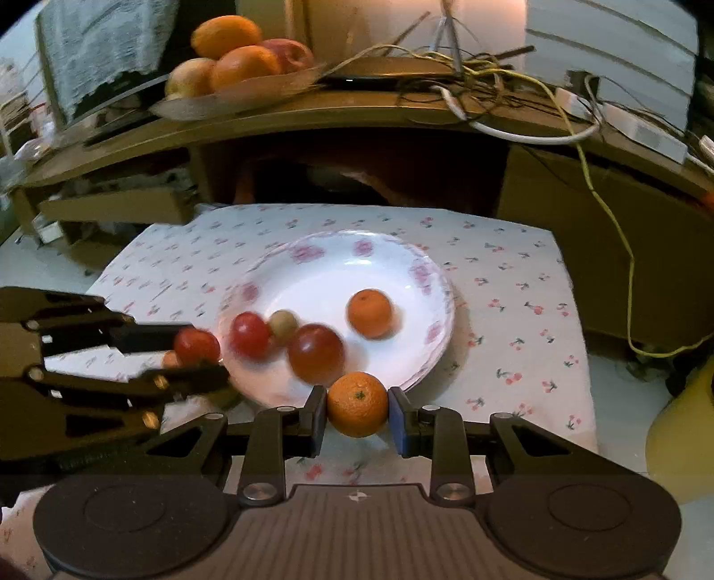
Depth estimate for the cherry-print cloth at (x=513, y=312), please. 10.3 in
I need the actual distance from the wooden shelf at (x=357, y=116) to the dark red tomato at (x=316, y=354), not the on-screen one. 9.8 in
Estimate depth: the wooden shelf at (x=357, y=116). 11.8 in
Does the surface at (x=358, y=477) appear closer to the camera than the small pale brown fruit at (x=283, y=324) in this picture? yes
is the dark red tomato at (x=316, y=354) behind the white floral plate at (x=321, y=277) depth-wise no
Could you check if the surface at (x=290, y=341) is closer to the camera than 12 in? yes
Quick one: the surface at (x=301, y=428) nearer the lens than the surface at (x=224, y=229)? yes
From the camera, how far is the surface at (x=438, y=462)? 2.7 in
